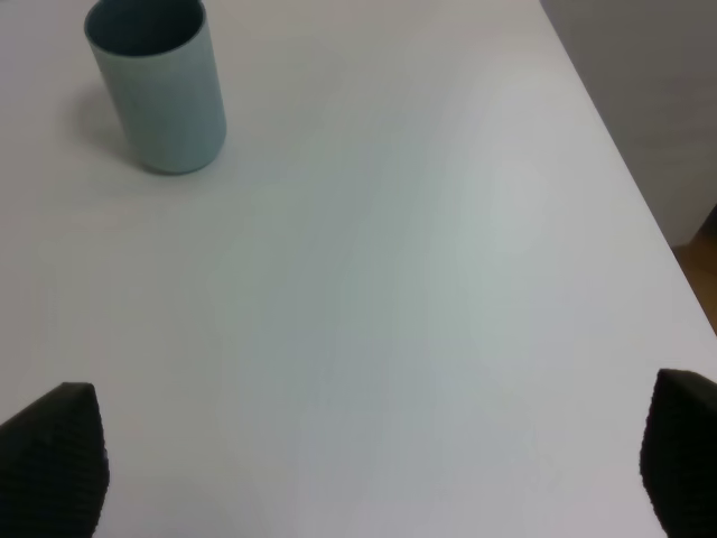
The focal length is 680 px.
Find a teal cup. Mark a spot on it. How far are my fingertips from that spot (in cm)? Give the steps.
Where the fingertips would meet: pixel (375, 439), depth ≈ 12.0 cm
Teal cup: pixel (150, 45), depth ≈ 44.8 cm
Forward = object depth − fingertip depth = 44.8 − 12.0 = 32.8 cm
Right of the fingertips ≈ -13.9 cm
Down from the fingertips ≈ -17.6 cm
Total distance = √(forward² + right² + down²) = √(32.8² + (-13.9)² + (-17.6)²) = 39.7 cm
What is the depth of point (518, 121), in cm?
52.8
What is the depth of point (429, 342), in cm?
40.1
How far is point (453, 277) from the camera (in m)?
0.432
